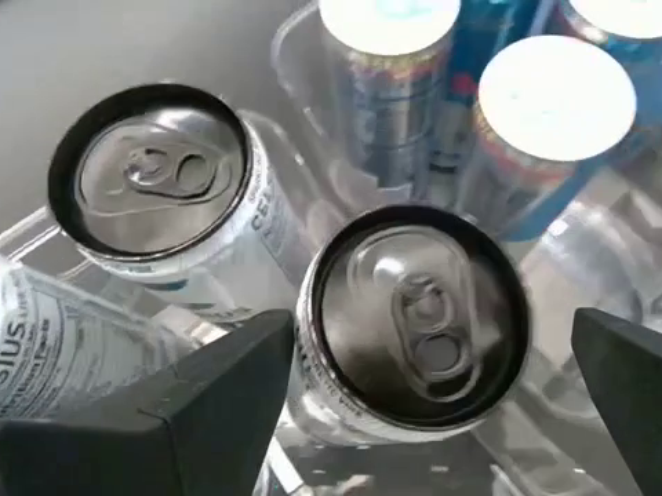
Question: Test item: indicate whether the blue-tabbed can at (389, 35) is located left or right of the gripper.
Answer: Left

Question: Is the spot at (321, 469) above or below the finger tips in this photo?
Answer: Below

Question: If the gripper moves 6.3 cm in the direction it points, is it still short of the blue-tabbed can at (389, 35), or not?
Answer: Yes

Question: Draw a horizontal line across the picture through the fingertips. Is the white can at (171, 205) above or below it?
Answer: Above

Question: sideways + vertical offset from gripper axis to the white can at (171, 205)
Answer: Left: 6.8 cm and up: 2.7 cm

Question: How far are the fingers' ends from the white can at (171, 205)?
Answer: About 7.6 cm

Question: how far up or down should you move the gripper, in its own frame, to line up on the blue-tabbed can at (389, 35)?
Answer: Up: 7.5 cm

